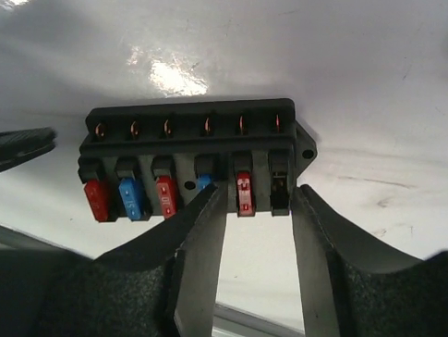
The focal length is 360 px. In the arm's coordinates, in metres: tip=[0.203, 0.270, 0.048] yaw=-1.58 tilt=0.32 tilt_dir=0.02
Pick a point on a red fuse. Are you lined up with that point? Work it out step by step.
Red fuse: pixel (243, 179)
Where the gripper would land: (252, 188)
Offset right in the image ~ -0.003 m
Offset up in the image ~ 0.005 m
Image right, in the arm's axes = (cos(yaw), sin(yaw)) = (cos(-1.58), sin(-1.58)) = (-0.009, -1.000)
Image up, in the arm's axes = (-sin(yaw), cos(yaw)) = (1.000, -0.009)
Move = offset right * image right + offset up * image up = -0.003 * (-0.009, -1.000) + 0.005 * (1.000, -0.009) = (0.005, 0.003) m
Goal = tip + move = (0.203, 0.270) + (0.005, 0.003) = (0.208, 0.273) m
Length of the move = sqrt(0.005**2 + 0.003**2) = 0.006 m
Lined up (within 0.02 m)? 0.006 < 0.02, so yes
